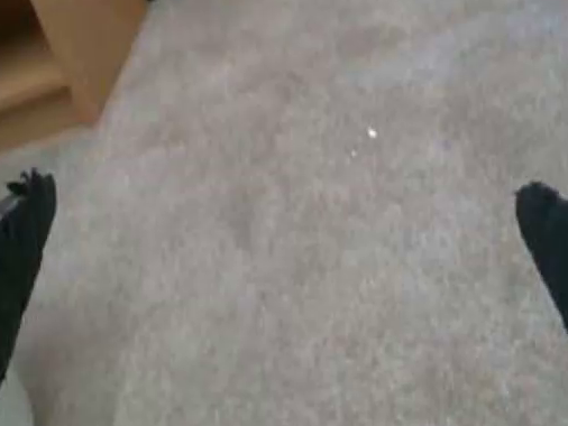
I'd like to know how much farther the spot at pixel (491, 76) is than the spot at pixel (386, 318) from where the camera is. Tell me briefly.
The gap is 13.9 centimeters.
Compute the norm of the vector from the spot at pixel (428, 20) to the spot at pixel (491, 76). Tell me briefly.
Close to 12.8 centimeters.
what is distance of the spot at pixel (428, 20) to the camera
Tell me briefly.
The spot at pixel (428, 20) sits about 65.6 centimeters away.
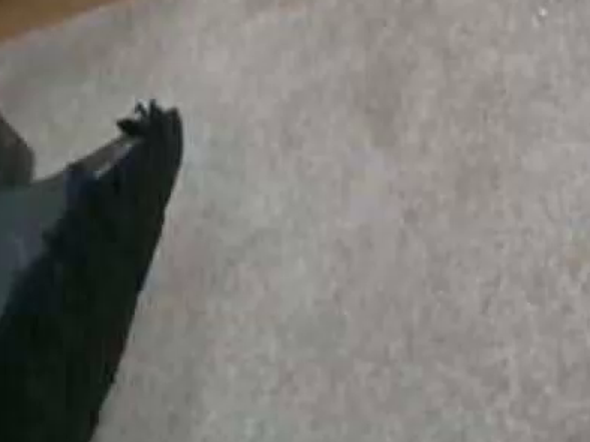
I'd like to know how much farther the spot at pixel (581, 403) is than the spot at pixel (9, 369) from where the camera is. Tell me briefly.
The gap is 23.1 centimeters.
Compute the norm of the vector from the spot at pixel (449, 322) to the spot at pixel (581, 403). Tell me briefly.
Close to 7.9 centimeters.
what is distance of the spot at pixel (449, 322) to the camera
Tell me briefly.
The spot at pixel (449, 322) sits about 37.3 centimeters away.
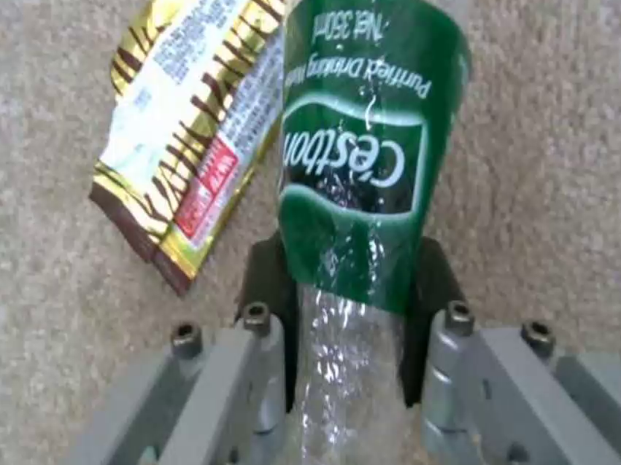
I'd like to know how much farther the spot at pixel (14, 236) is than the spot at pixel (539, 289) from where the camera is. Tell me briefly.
The gap is 3.2 centimeters.
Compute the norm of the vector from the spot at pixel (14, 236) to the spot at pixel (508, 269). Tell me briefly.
Close to 21.7 centimeters.
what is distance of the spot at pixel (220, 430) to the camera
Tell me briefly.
The spot at pixel (220, 430) sits about 5.9 centimeters away.
